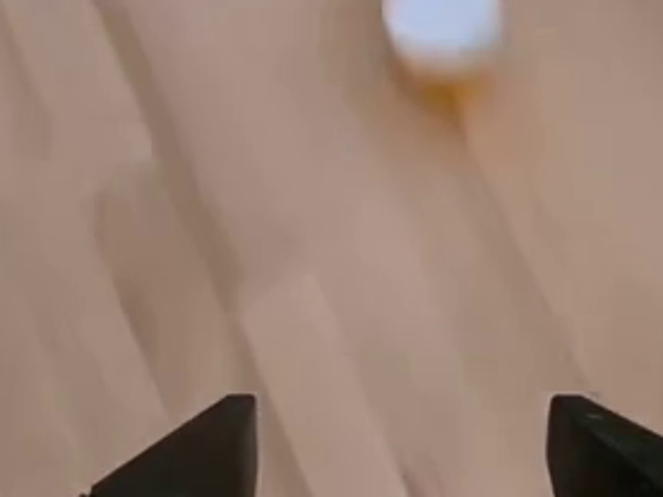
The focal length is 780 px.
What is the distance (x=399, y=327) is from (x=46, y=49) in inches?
9.04

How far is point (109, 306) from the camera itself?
0.383 m

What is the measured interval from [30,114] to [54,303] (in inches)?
3.88

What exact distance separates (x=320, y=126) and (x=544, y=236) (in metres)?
0.117

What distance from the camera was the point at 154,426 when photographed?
1.220 feet

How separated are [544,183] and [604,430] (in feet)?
0.917

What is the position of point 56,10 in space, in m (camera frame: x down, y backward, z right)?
(-0.121, -0.406, -0.141)

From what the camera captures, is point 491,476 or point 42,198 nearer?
point 491,476

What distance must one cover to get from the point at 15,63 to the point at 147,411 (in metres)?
0.192

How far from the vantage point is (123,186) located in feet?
1.276

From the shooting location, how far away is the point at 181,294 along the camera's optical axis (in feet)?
1.239

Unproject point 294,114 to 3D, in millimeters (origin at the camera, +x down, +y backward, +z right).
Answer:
(-64, -380, -18)

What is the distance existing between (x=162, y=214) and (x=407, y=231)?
120mm

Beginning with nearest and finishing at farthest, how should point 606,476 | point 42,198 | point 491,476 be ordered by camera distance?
point 606,476 < point 491,476 < point 42,198

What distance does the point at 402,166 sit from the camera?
1.208 ft

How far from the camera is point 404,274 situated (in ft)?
1.188

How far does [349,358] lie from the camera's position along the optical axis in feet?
1.185

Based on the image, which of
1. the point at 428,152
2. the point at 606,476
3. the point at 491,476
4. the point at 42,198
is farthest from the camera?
the point at 42,198

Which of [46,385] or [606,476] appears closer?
[606,476]

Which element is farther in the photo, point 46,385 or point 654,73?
point 46,385

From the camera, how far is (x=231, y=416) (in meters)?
0.096

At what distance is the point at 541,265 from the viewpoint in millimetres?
353

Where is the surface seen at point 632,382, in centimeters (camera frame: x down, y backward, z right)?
(6.0, -34.0, 13.4)
